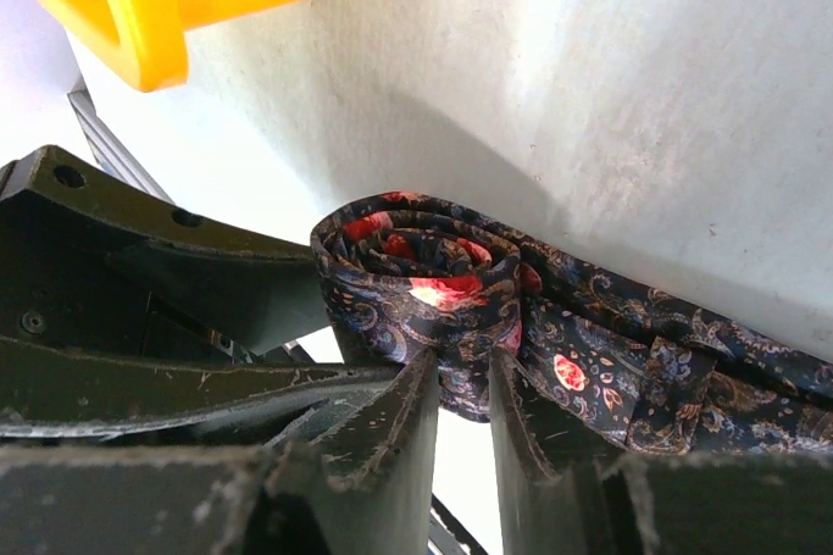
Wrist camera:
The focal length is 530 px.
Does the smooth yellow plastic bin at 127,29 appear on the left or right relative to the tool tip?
Left.
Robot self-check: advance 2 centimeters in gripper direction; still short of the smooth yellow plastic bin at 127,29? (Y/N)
Y.
